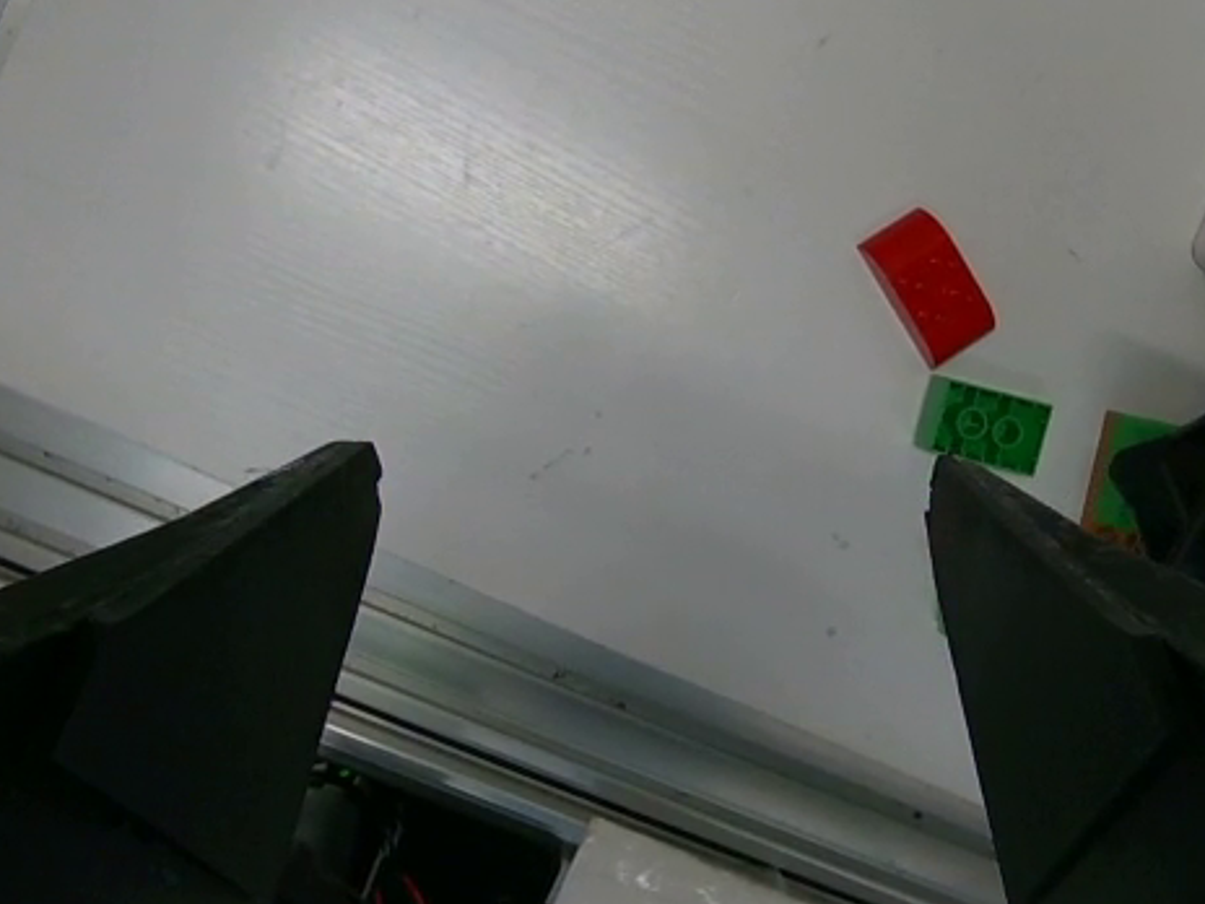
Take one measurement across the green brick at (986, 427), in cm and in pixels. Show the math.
Actual span: about 5.2 cm
Endpoints: (922, 410), (1042, 443)
Span in pixels = sqrt((1042 - 922)^2 + (443 - 410)^2) = 124 px
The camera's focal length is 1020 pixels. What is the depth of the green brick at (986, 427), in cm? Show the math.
Distance = focal length * actual span / span in pixels = 1020 * 5.2 / 124 = 42.8 cm
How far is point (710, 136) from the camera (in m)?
0.424
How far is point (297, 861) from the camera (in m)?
0.320
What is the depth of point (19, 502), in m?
0.410
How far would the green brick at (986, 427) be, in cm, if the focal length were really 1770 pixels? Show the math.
Distance = focal length * actual span / span in pixels = 1770 * 5.2 / 124 = 74.2 cm
